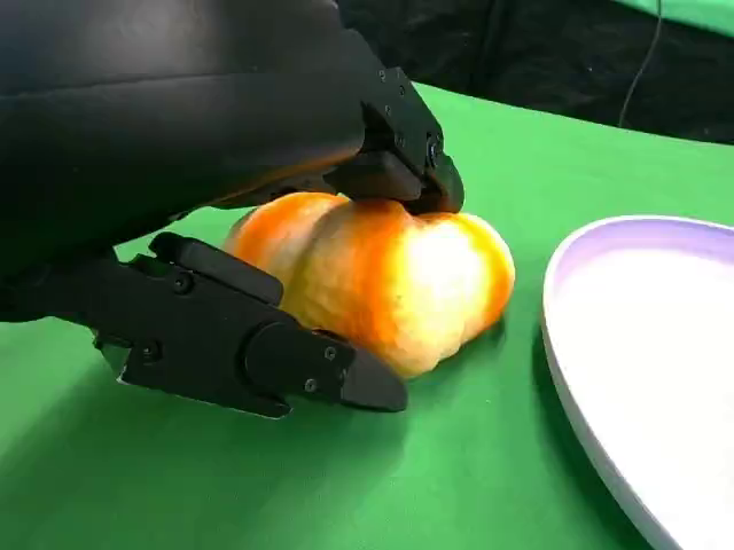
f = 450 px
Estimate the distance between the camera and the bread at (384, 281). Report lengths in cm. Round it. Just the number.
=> 12
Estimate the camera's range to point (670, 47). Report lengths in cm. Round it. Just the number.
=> 67
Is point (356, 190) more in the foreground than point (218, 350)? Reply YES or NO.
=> NO
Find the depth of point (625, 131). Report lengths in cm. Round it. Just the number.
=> 42
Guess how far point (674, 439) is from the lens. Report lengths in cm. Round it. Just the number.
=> 15
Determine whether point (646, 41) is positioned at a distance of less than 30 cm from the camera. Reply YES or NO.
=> NO
